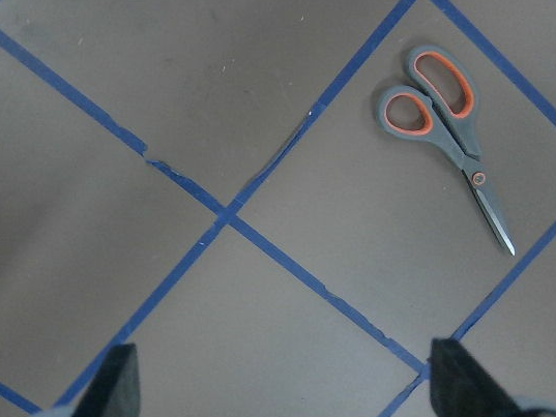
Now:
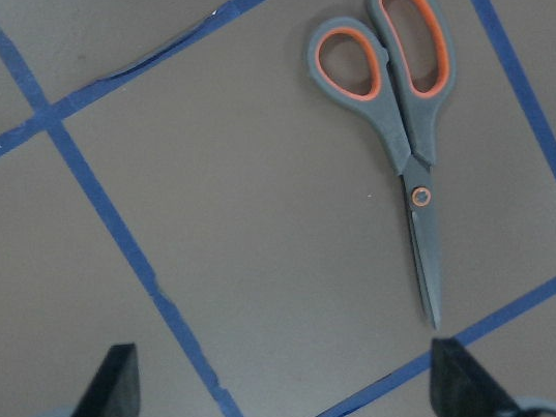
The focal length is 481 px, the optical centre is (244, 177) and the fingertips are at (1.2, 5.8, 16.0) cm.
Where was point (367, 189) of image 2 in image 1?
[441, 185]
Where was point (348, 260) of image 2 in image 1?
[442, 232]
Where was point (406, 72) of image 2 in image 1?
[445, 106]
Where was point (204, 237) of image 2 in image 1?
[347, 251]
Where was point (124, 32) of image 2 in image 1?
[257, 146]
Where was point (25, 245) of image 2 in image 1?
[239, 298]
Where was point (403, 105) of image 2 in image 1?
[450, 127]
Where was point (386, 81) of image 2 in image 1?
[435, 116]
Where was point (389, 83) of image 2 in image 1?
[437, 116]
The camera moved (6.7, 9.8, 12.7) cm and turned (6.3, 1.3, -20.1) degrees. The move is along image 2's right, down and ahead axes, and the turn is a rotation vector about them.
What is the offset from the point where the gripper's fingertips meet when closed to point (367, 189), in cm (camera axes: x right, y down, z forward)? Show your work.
Same point in image 1: (441, 185)
Lens distortion: small
Corrected for the turn = (441, 185) rotated by (-6.3, -1.3, 20.1) degrees = (408, 303)
Parallax in y = 303 − 189 = 114 px
Pixels from centre = 303 − 177 = 126 px
Depth = (focal length × move down − pixels from centre × move ahead) / parallax = (481 × 9.8 − 126 × 12.7) / 114 = (4713.8 − 1600.2) / 114 = 3113.6 / 114 = 27.3 cm
Right of the camera = (x − centre x) × depth / focal length = (367 − 244) × 27.3 / 481 = 7.0 cm
Down from the camera = (y − centre y) × depth / focal length = (189 − 177) × 27.3 / 481 = 0.7 cm
Offset = (right, down, depth) − fingertips = (7.0, 0.7, 27.3) − (1.2, 5.8, 16.0) = (5.8, -5.1, 11.3) cm
Between the fingers? no
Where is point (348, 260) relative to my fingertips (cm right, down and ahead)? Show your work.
Same point in image 1: (442, 232)
Lens distortion: small
Corrected for the turn = (442, 232) rotated by (-6.3, -1.3, 20.1) degrees = (394, 349)
Parallax in y = 349 − 260 = 89 px
Pixels from centre = 349 − 177 = 172 px
Depth = (focal length × move down − pixels from centre × move ahead) / parallax = (481 × 9.8 − 172 × 12.7) / 89 = (4713.8 − 2184.4) / 89 = 2529.4 / 89 = 28.4 cm
Right of the camera = (x − centre x) × depth / focal length = (348 − 244) × 28.4 / 481 = 6.1 cm
Down from the camera = (y − centre y) × depth / focal length = (260 − 177) × 28.4 / 481 = 4.9 cm
Offset = (right, down, depth) − fingertips = (6.1, 4.9, 28.4) − (1.2, 5.8, 16.0) = (4.9, -0.9, 12.4) cm
Between the fingers? no
